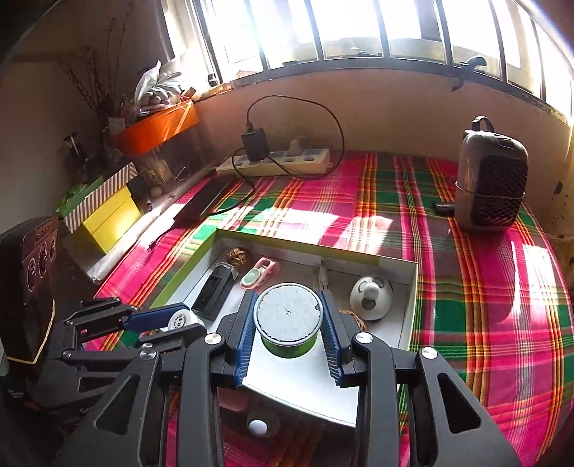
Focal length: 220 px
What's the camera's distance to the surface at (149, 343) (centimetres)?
11
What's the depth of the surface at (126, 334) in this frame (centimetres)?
22
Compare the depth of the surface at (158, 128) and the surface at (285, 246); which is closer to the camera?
surface at (285, 246)
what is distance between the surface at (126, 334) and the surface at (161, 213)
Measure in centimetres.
31
